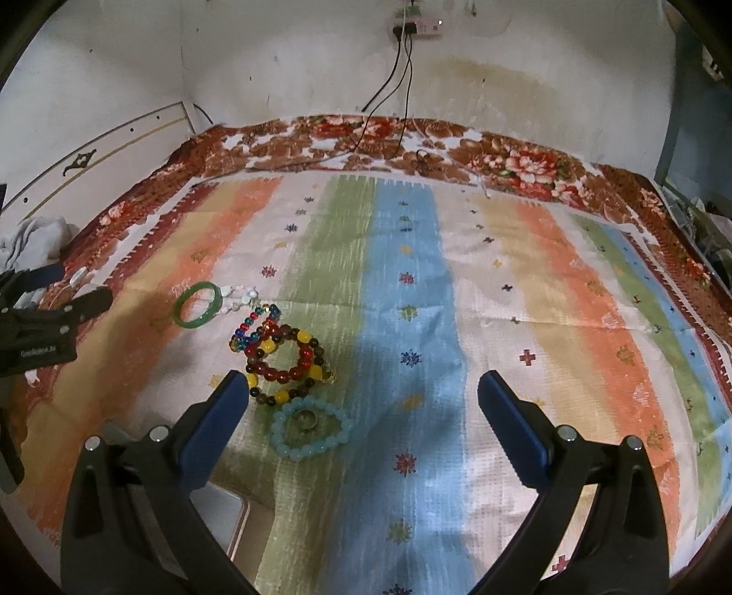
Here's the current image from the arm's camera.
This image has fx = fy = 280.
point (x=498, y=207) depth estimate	55.4 cm
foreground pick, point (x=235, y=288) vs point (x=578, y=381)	Point (x=578, y=381)
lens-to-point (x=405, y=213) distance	50.7 cm
